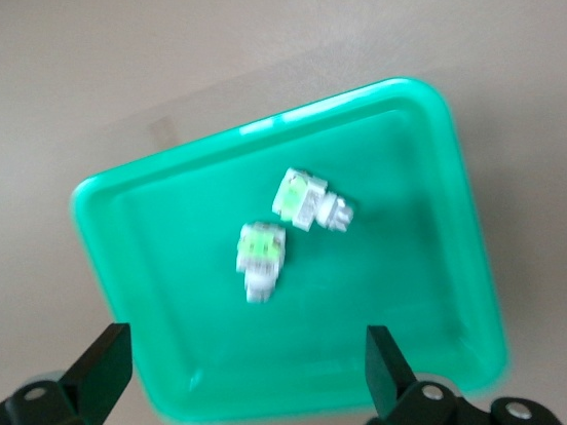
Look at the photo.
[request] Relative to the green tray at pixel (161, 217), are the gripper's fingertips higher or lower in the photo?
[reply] lower
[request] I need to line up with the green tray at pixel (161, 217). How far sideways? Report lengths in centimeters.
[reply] 10.1 to the left
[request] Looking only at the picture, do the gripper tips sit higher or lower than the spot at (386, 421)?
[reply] higher
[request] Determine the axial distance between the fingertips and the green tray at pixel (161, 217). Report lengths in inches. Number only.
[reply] 8.9
